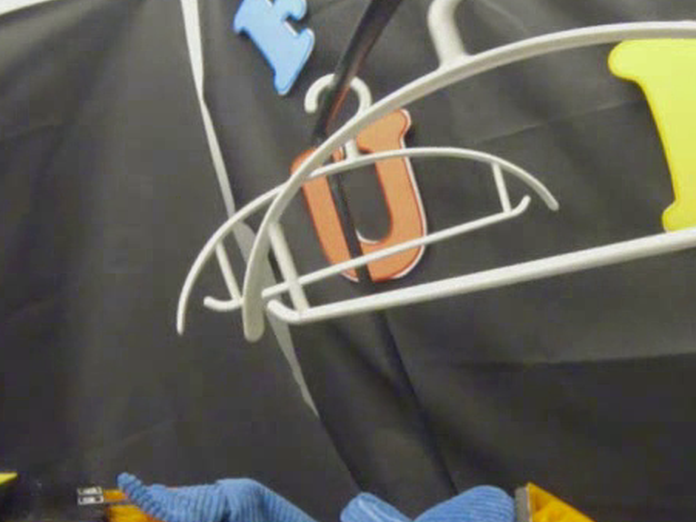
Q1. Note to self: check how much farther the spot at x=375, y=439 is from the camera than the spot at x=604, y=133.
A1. around 43.9 cm

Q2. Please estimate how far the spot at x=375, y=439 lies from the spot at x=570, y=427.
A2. around 45.0 cm

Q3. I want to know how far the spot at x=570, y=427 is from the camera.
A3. around 63.7 cm

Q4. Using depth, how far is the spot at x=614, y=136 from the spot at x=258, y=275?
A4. around 47.4 cm

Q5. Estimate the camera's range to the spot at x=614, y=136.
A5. around 51.7 cm

